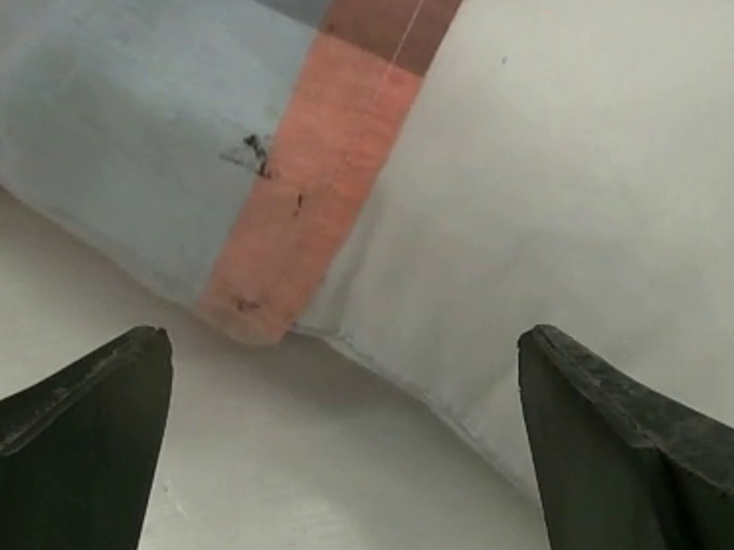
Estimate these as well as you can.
Give a pixel on the pillow, and its distance along the optical axis in meters. (687,109), 0.199 meters
